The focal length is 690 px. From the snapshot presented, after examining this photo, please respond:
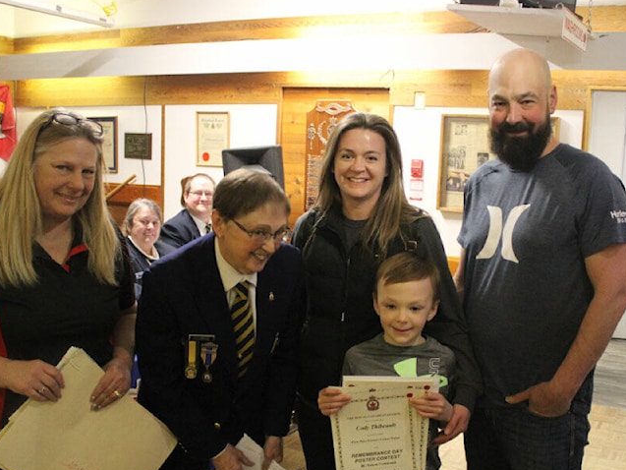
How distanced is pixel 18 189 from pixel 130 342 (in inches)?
20.3

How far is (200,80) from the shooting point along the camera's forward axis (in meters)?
7.41

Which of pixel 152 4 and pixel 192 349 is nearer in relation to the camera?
pixel 192 349

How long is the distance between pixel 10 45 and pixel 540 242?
8780mm

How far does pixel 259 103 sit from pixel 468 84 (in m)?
2.18

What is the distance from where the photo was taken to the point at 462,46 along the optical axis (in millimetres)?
5686

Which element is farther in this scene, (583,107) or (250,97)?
(250,97)

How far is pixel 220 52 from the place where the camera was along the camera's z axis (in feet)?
22.7

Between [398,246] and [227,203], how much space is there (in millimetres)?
503

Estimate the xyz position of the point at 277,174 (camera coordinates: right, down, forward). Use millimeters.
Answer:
(-229, -395, 4569)

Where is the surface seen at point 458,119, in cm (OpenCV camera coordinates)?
(127, -101, 600)

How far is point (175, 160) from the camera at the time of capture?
7.68 metres

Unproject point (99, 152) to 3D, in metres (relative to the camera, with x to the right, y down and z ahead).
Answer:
(-0.56, -0.22, 1.88)

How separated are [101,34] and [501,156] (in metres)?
7.16

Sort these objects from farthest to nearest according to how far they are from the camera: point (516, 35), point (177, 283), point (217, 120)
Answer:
1. point (217, 120)
2. point (516, 35)
3. point (177, 283)

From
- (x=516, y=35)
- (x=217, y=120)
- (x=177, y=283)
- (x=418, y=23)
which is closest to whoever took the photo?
(x=177, y=283)

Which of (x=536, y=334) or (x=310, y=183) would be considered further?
(x=310, y=183)

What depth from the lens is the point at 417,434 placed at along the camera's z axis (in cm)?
184

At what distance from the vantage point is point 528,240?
74.1 inches

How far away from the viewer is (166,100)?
7.70 meters

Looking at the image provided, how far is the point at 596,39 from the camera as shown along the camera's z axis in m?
5.12

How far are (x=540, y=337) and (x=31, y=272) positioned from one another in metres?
1.34

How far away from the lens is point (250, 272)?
1838mm
